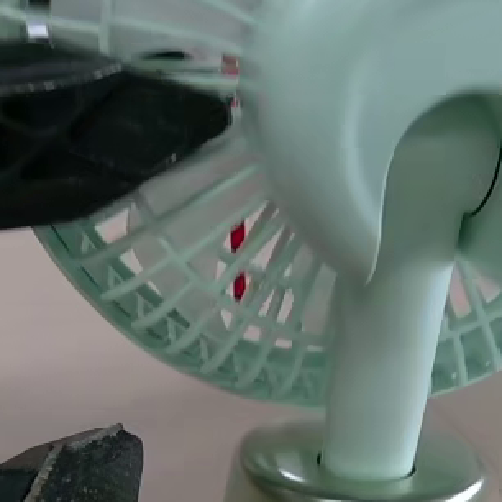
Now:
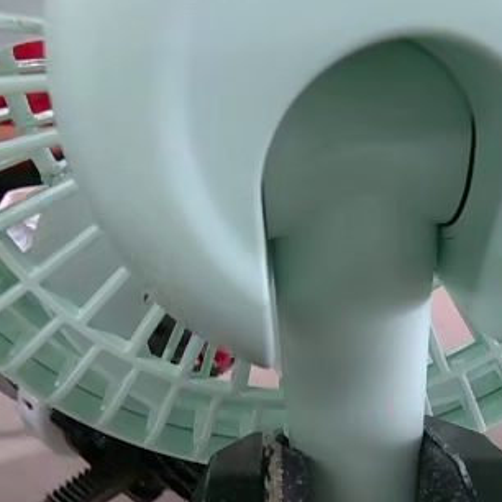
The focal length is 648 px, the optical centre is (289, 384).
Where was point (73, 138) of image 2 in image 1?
moved
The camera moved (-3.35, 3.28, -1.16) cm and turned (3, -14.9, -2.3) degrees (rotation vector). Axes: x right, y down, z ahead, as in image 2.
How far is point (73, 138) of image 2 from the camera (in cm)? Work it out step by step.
Match in image 1: it moved, so can't triangulate
Depth by eye ≈ 5.7 cm
